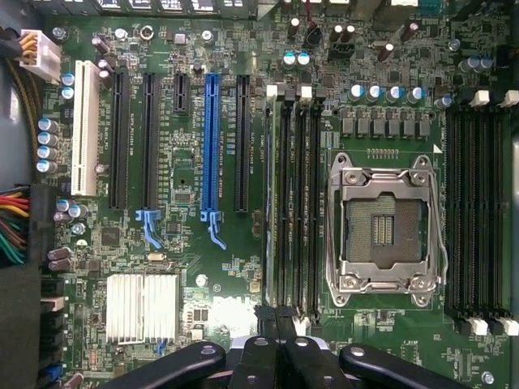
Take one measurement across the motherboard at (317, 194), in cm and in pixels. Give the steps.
Actual size: about 31.0 cm
Opposite edges: (58, 194), (511, 194)
Apparent size = 511 - 58 = 453 px
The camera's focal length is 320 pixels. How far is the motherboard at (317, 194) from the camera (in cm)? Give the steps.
Depth = focal length * actual size / apparent size = 320 * 31.0 / 453 = 21.9 cm
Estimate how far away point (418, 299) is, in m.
0.22
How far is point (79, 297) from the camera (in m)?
0.21
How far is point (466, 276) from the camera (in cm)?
21.5
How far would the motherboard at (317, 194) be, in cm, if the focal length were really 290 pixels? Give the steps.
Depth = focal length * actual size / apparent size = 290 * 31.0 / 453 = 19.8 cm
